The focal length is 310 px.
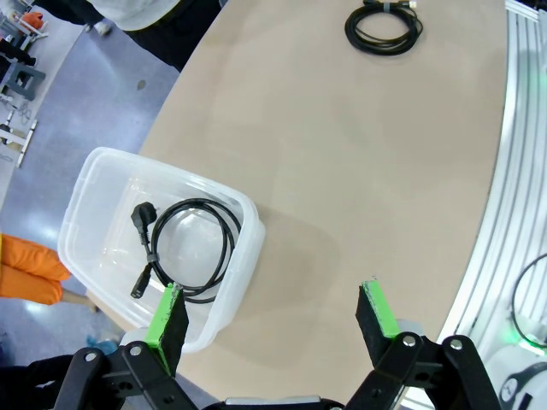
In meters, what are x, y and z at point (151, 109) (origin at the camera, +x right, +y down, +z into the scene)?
(-0.775, -0.645, 1.811)

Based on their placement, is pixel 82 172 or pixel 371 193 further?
pixel 82 172

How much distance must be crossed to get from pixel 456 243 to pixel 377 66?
0.31 metres

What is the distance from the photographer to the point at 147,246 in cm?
46.7

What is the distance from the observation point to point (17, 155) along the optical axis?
2.41 m

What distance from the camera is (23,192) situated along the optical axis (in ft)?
7.26

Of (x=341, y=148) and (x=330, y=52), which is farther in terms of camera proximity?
(x=330, y=52)

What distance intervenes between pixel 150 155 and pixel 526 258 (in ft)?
2.47

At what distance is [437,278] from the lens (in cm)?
37.1

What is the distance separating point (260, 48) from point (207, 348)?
1.767ft

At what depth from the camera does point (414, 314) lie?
0.37 metres

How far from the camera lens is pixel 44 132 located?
7.434 feet

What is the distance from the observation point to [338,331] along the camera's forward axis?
0.40 metres

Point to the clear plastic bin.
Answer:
(248, 213)

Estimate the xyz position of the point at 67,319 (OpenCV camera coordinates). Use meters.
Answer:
(-1.416, 0.746, 1.714)

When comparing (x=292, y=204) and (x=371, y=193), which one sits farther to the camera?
(x=292, y=204)

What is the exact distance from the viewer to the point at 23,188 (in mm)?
2229

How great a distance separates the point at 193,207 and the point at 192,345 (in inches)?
8.40
